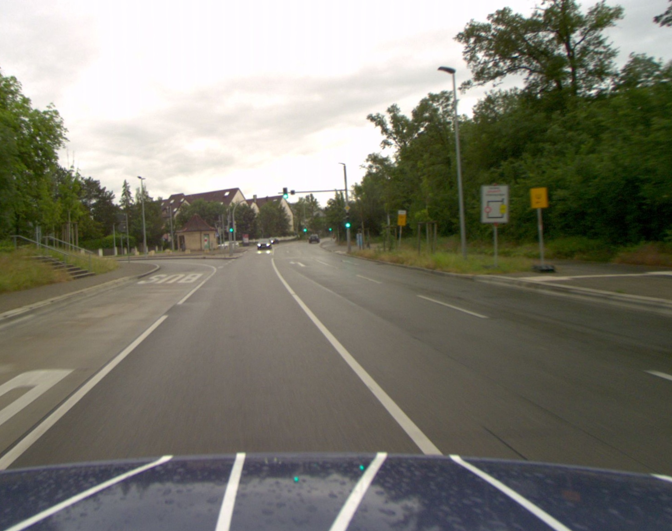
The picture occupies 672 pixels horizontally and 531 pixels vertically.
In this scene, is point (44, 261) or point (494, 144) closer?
point (44, 261)

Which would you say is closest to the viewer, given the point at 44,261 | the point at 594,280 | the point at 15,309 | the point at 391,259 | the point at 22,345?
the point at 22,345

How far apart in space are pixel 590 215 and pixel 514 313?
1504 centimetres

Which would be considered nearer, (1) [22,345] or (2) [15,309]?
(1) [22,345]

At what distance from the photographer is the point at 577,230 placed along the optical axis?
890 inches

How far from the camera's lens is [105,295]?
12581 millimetres

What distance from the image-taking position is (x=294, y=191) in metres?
38.0

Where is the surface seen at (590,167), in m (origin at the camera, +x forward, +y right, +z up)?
(21.23, 10.69, 4.39)

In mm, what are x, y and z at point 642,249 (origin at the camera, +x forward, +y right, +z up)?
(17031, 10004, 614)

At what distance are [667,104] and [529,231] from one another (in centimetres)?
1092

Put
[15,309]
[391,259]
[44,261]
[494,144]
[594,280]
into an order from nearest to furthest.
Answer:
[15,309]
[594,280]
[44,261]
[391,259]
[494,144]

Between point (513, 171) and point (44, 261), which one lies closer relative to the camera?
point (44, 261)

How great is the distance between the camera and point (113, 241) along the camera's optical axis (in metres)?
59.4

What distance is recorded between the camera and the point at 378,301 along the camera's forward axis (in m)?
11.0

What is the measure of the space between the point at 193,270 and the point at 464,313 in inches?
610

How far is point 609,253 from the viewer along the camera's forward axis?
20.6m

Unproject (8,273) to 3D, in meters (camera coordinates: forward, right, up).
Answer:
(12.34, -11.38, -0.32)

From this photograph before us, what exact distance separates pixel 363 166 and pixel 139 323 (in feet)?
229

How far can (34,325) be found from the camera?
25.1ft

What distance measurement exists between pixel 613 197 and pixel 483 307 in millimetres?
13048

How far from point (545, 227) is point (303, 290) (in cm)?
1669

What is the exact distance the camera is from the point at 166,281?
53.1ft

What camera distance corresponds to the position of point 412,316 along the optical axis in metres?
9.19
